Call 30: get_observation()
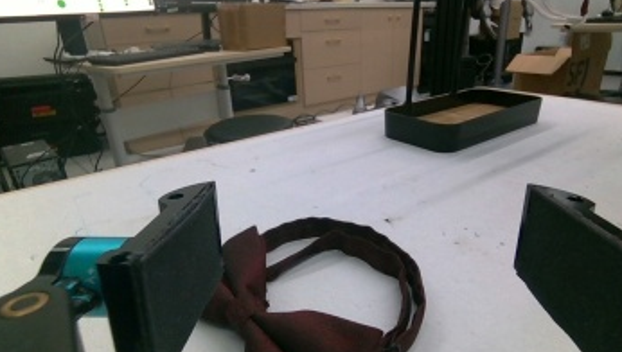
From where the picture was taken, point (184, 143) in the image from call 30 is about 2.45m away.
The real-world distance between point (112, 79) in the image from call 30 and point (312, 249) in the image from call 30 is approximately 1.68m.
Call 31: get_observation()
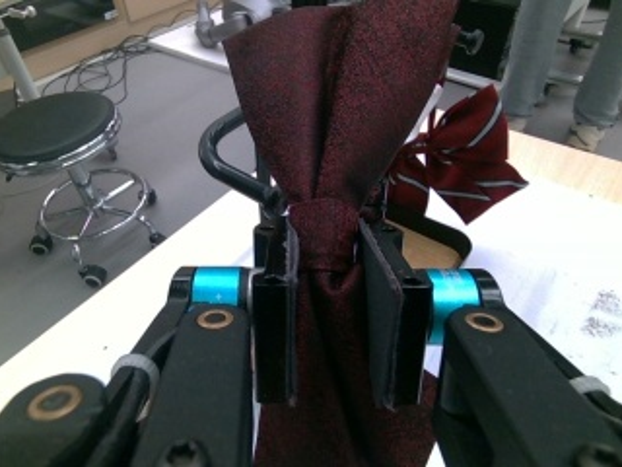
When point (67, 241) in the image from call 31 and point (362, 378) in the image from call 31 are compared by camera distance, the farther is point (67, 241) in the image from call 31.
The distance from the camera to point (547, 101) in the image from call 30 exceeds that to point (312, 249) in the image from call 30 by 0.34m.
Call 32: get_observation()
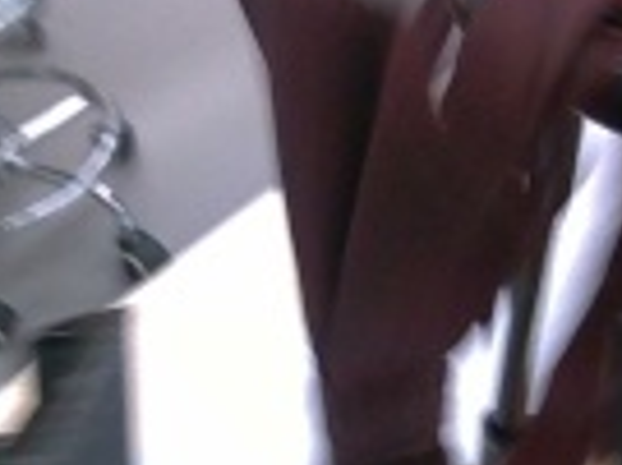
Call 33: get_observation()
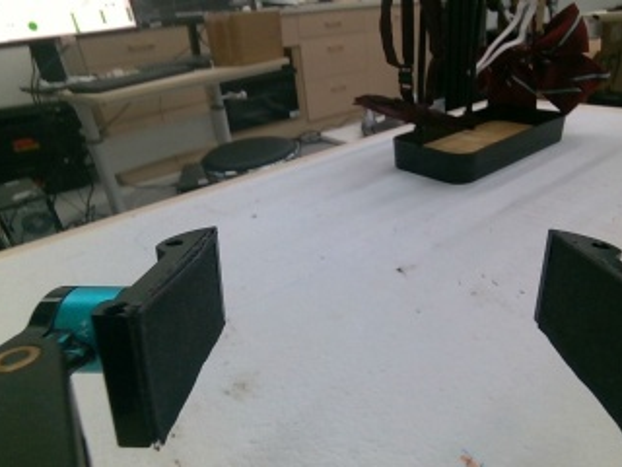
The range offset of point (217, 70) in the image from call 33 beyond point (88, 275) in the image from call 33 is 1.24m.
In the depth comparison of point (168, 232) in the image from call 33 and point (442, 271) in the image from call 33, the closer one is point (442, 271) in the image from call 33.
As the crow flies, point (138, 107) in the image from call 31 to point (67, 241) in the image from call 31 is 0.86m.
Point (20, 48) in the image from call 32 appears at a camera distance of 1.66m.
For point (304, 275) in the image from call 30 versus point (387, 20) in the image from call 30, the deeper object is point (387, 20) in the image from call 30.
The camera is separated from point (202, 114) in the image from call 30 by 2.05m.
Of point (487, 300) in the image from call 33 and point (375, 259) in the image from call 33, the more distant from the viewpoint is point (375, 259) in the image from call 33.
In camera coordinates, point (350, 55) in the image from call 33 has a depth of 2.95m.
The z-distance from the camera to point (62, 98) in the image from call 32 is 1.44m.
